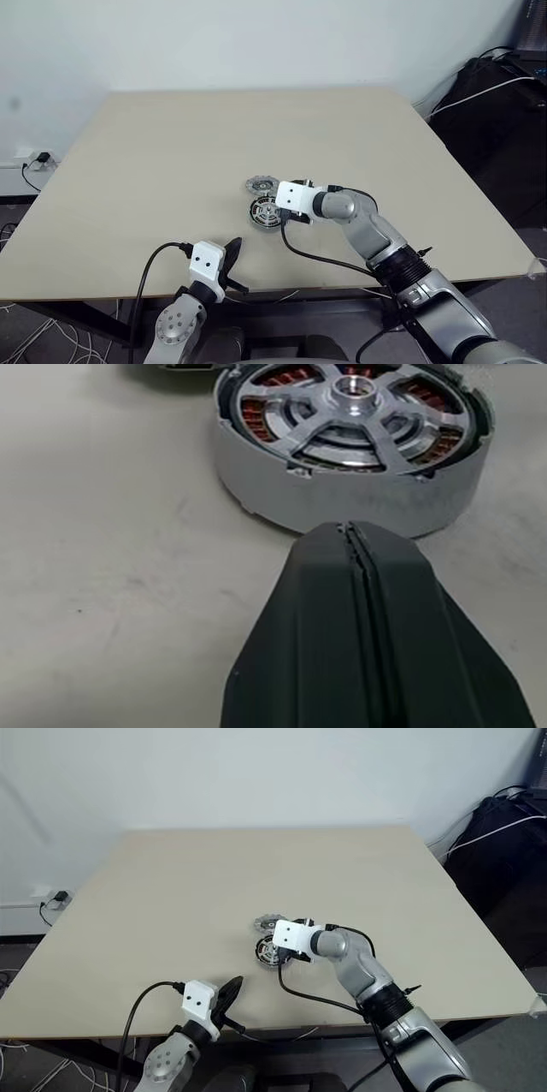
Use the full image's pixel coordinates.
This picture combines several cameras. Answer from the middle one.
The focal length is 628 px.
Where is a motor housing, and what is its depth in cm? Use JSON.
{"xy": [344, 489], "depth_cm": 17.7}
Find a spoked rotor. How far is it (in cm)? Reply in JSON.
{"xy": [350, 410], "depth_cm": 20.3}
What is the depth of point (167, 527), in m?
0.19
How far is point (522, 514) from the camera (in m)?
0.21
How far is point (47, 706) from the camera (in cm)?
13.8
